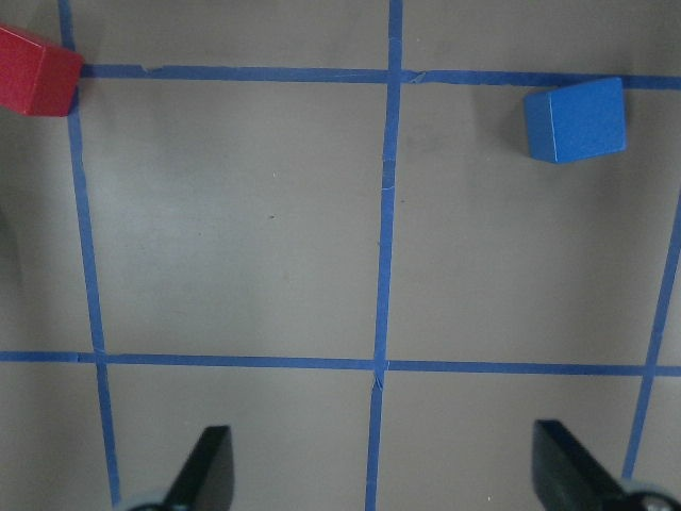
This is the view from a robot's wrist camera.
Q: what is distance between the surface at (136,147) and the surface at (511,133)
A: 29.2cm.
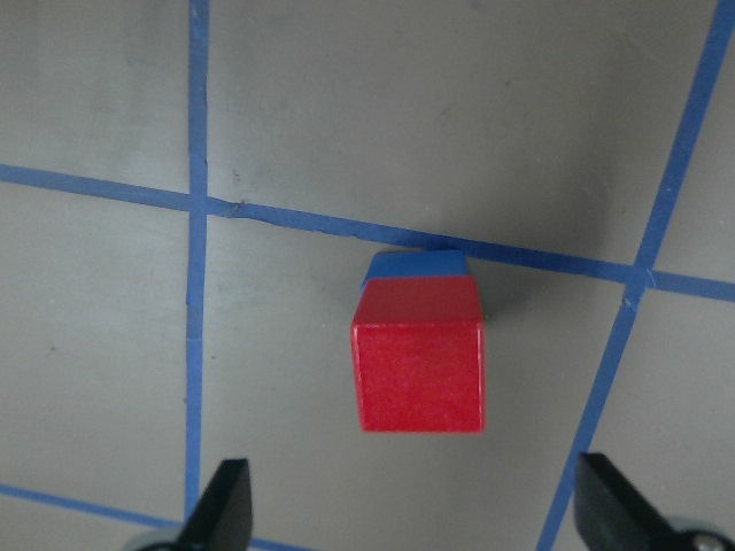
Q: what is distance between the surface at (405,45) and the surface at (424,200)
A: 7.4cm.
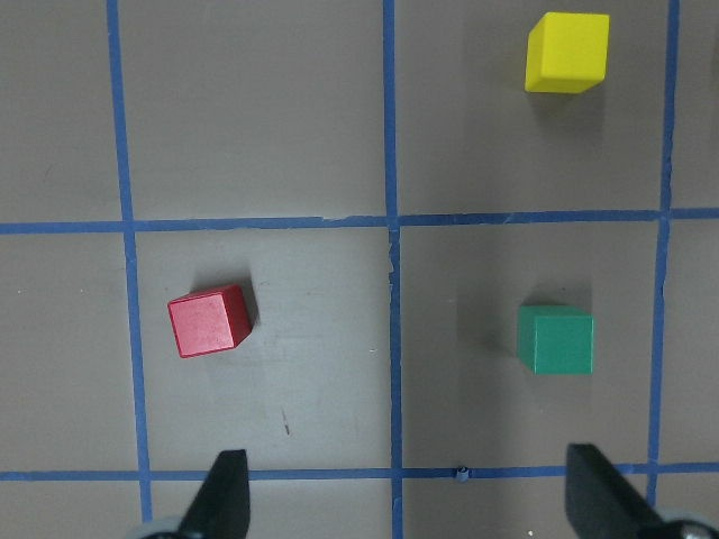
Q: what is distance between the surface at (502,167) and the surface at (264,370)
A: 28.3cm.
